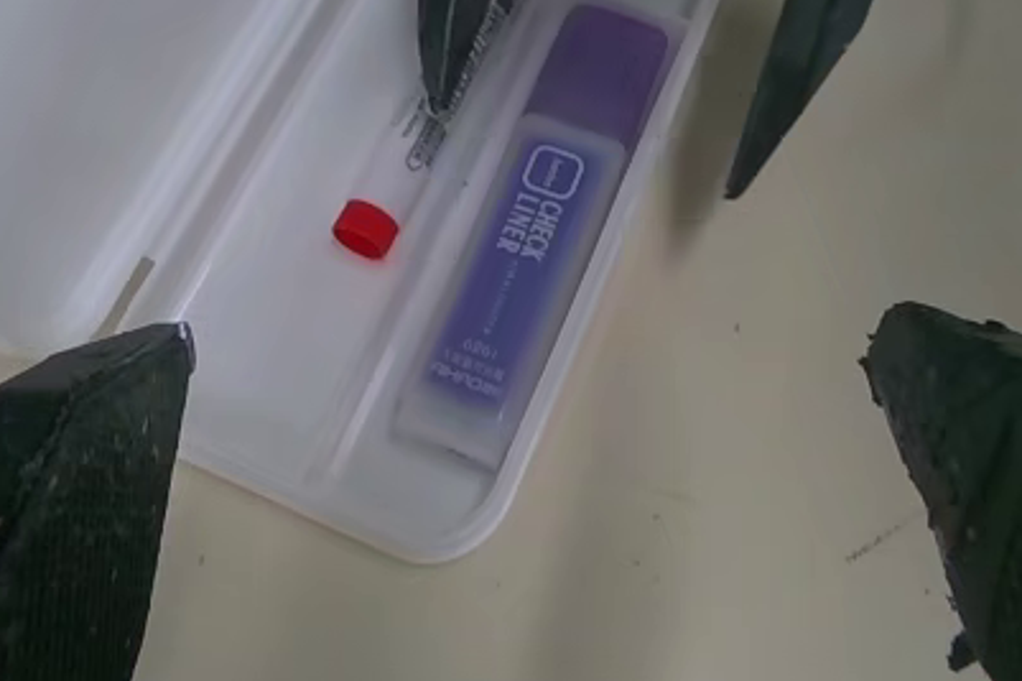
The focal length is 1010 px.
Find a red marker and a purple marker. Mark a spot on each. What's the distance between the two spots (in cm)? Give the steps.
Red marker: at (373, 215), depth ≈ 22.6 cm
Purple marker: at (605, 67), depth ≈ 22.8 cm
Difference in the image plane ≈ 6.2 cm
Depth difference = 22.8 − 22.6 = 0.2 cm
Straight-line distance = √(difference in the image plane² + depth difference²) = √(6.2² + 0.2²) = 6.2 cm
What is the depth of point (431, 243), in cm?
22.7
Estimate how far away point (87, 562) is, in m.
0.07
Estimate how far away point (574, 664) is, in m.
0.19
